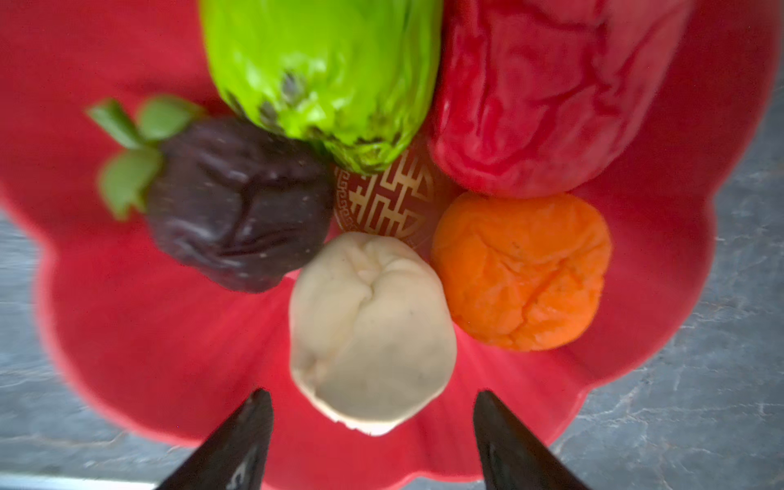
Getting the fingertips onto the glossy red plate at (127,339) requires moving 3.6 in to the left, 0.5 in up and 0.6 in forward.
